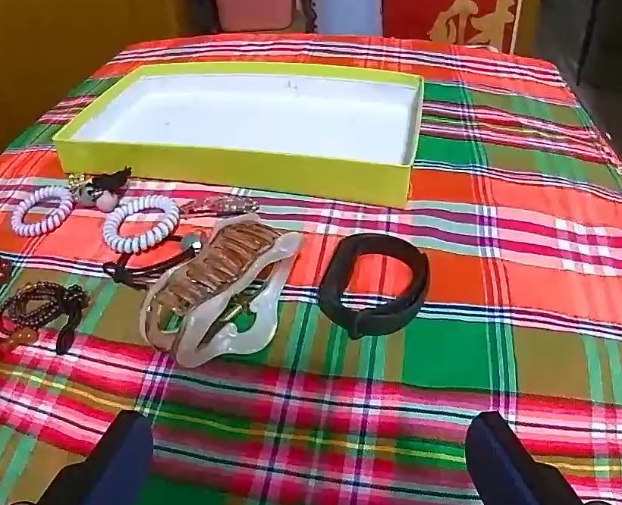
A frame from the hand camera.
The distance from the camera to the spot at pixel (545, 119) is 40 cm.
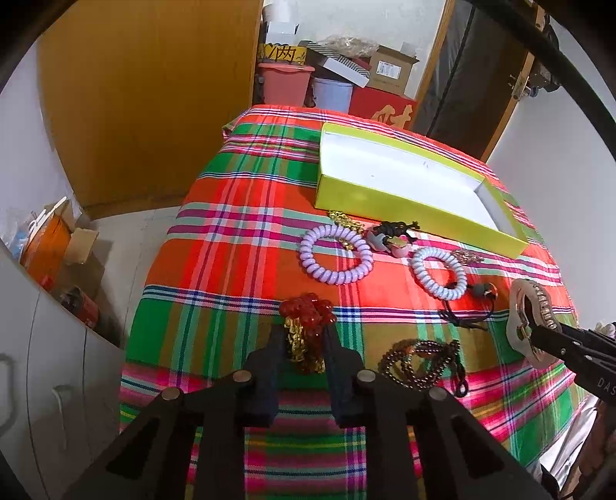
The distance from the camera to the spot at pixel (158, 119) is 53 cm.
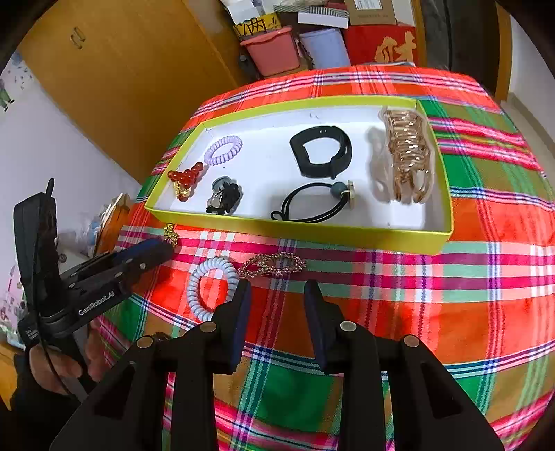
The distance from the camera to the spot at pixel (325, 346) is 7 cm.
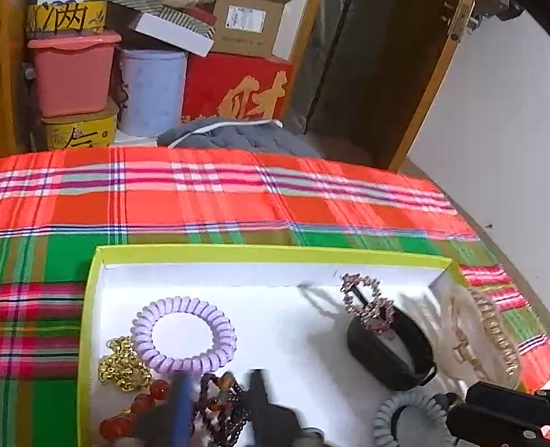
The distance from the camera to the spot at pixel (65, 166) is 26 cm.
